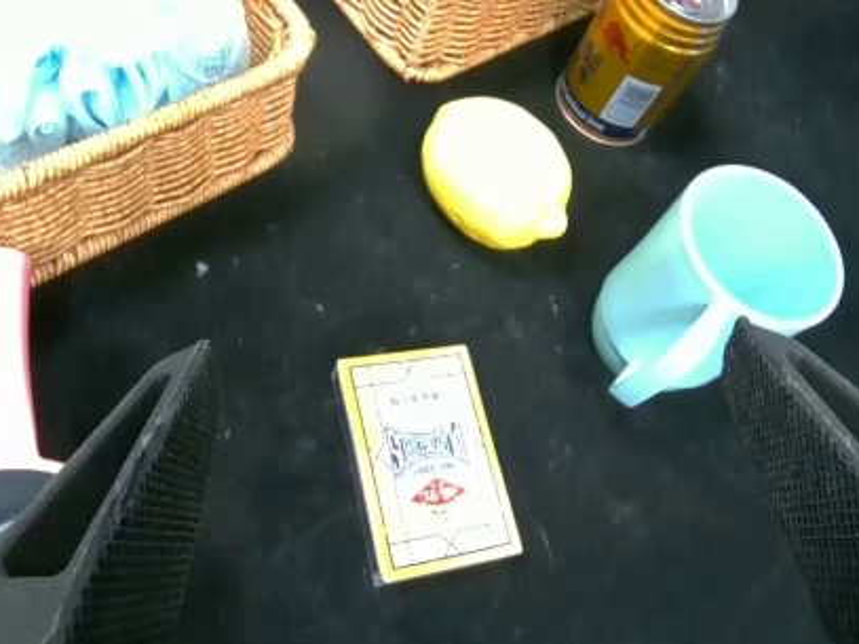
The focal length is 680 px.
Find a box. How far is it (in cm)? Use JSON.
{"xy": [427, 461], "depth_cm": 29.1}
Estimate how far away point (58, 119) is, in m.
0.252
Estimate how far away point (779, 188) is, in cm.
30.1
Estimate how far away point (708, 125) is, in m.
0.451
